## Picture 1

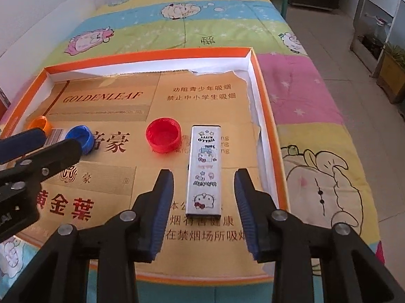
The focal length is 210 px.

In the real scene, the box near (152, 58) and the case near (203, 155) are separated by 14.5 centimetres, point to point.
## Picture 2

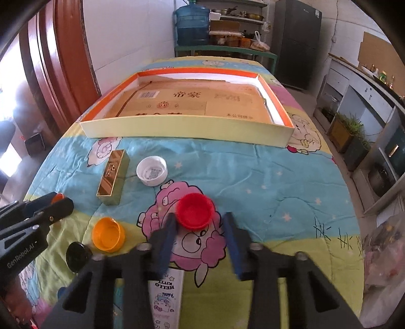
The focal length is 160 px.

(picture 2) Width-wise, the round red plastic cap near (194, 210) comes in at 3.1 centimetres.
